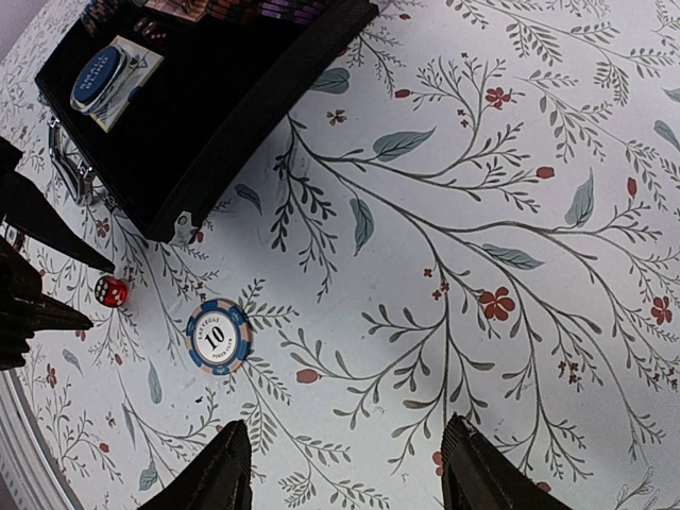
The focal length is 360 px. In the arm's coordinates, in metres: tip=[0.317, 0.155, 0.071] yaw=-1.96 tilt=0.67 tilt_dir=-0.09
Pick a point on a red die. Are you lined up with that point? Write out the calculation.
Red die: at (109, 289)
Going straight down, the gripper lands at: (379, 395)
Offset right in the picture: about -0.159 m
Offset up in the picture: about 0.053 m
Picture right, in the arm's axes = (cos(yaw), sin(yaw)) = (cos(-1.96), sin(-1.96)) = (-0.379, -0.925)
Picture up, in the arm's axes = (-sin(yaw), cos(yaw)) = (0.925, -0.379)
Move = offset right * picture right + offset up * picture up = -0.159 * (-0.379, -0.925) + 0.053 * (0.925, -0.379) = (0.109, 0.127) m
New position = tip + move = (0.317, 0.155) + (0.109, 0.127) = (0.426, 0.282) m
Length of the move = sqrt(0.109^2 + 0.127^2) = 0.167 m
Lined up (within 0.02 m)? 0.167 >= 0.02, so no
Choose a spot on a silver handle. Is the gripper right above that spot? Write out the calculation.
Silver handle: at (79, 177)
Going straight down, the gripper lands at: (379, 395)
Offset right in the picture: about -0.198 m
Offset up in the picture: about 0.129 m
Picture right, in the arm's axes = (cos(yaw), sin(yaw)) = (cos(-1.96), sin(-1.96)) = (-0.379, -0.925)
Picture up, in the arm's axes = (-sin(yaw), cos(yaw)) = (0.925, -0.379)
Move = offset right * picture right + offset up * picture up = -0.198 * (-0.379, -0.925) + 0.129 * (0.925, -0.379) = (0.194, 0.134) m
New position = tip + move = (0.317, 0.155) + (0.194, 0.134) = (0.511, 0.289) m
Length of the move = sqrt(0.194^2 + 0.134^2) = 0.236 m
Lined up (within 0.02 m)? 0.236 >= 0.02, so no
